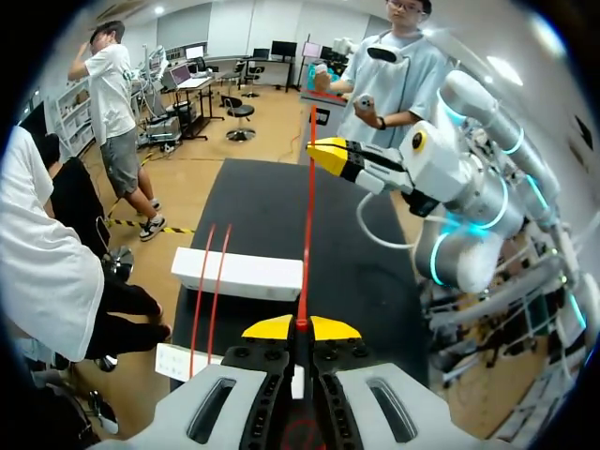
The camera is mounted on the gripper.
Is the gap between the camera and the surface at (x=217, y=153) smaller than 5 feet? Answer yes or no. No.
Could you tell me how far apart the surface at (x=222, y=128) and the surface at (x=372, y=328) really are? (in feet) 9.0 feet.
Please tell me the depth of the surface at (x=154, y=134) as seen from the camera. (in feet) 5.6 feet.
